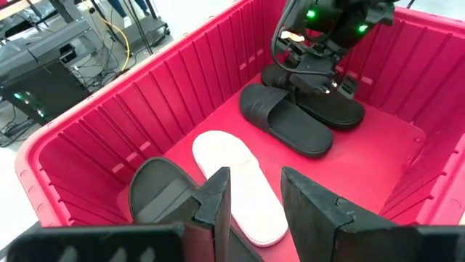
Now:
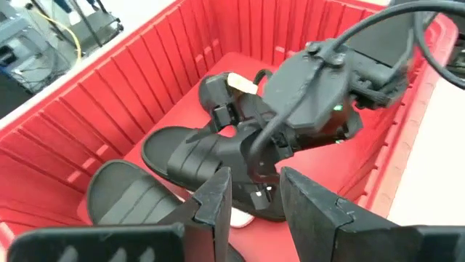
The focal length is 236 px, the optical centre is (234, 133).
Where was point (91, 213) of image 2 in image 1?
[131, 206]
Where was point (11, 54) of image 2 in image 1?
[72, 52]
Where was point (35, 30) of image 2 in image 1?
[94, 32]
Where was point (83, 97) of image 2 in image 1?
[136, 96]
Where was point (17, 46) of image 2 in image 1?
[78, 45]
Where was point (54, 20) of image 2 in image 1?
[110, 23]
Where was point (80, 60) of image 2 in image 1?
[128, 60]
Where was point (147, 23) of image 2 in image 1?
[199, 30]
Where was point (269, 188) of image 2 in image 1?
hidden
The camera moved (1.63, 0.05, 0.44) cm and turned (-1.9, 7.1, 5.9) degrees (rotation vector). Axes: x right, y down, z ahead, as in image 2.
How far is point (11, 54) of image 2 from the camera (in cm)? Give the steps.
Match in image 1: (72, 52)
Lens distortion: small
Without the rotation = (72, 52) rotated by (1.9, -7.1, -5.9) degrees = (13, 55)
Shift in x = 13 - 11 = 2 px, too small to triangulate
Depth ≈ 192.2 cm
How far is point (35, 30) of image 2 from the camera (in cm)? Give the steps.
Match in image 1: (94, 32)
Lens distortion: small
Without the rotation = (94, 32) rotated by (1.9, -7.1, -5.9) degrees = (37, 31)
Shift in x = 37 - 35 = 2 px, too small to triangulate
Depth ≈ 205.0 cm
